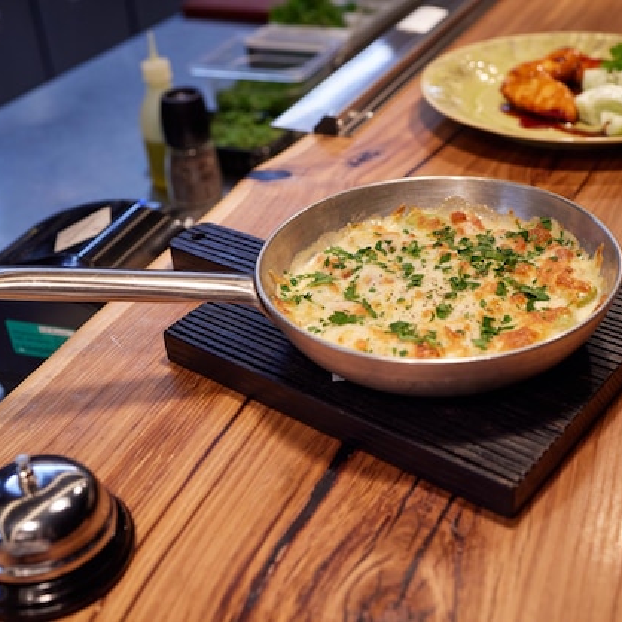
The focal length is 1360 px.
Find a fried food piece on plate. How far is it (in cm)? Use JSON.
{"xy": [546, 85], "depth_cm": 122.0}
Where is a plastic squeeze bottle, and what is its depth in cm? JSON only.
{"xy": [152, 112], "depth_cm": 133.6}
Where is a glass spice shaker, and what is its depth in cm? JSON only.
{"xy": [189, 152], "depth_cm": 128.4}
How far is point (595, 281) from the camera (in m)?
0.954
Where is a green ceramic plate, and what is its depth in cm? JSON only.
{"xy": [493, 58], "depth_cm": 132.2}
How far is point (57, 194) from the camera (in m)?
1.375
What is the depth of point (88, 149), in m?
1.458
